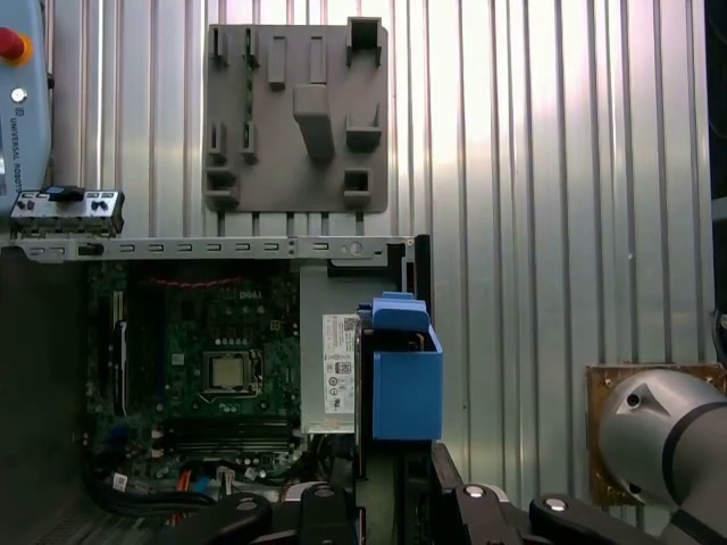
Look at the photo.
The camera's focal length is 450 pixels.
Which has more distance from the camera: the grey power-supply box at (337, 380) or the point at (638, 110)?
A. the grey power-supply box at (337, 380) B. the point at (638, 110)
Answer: B
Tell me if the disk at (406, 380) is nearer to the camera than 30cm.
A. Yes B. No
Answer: A
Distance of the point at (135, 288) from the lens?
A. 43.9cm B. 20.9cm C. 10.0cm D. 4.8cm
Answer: A
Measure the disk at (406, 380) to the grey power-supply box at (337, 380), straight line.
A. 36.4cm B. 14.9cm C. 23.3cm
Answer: C
